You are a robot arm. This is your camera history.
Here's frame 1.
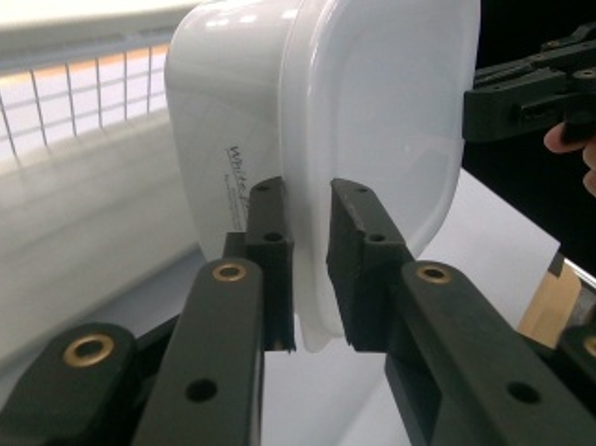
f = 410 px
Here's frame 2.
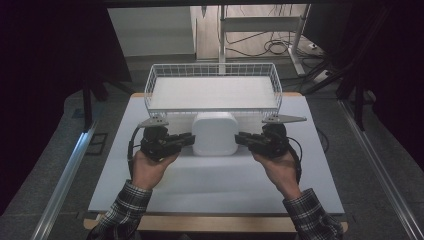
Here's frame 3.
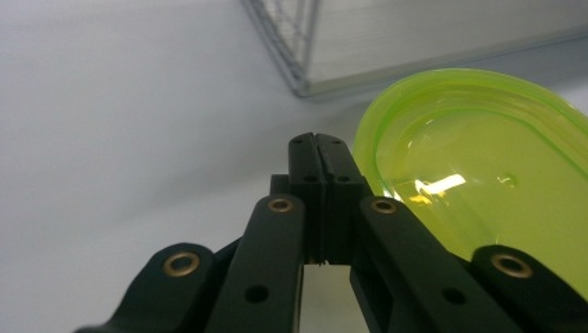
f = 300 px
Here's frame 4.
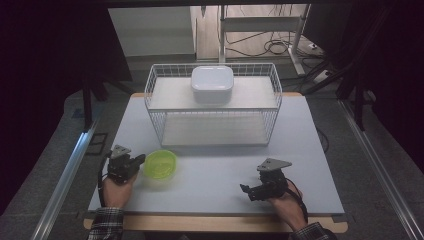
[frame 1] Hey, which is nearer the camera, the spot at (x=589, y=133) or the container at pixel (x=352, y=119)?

The container at pixel (x=352, y=119) sits closer.

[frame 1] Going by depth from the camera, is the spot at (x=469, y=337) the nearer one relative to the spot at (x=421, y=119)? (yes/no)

yes

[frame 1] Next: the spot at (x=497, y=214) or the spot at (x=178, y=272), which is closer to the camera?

The spot at (x=178, y=272) is nearer the lens.

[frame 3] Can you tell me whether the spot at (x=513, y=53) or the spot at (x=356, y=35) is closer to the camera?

the spot at (x=356, y=35)

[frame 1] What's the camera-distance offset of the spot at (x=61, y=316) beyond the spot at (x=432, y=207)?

Roughly 3.8 centimeters.

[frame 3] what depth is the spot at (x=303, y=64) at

Roughly 18.9 centimeters from the viewpoint.

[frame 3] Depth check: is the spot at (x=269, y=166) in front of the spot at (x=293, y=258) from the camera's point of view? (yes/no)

no

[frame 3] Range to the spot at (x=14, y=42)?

Roughly 19.4 centimeters.

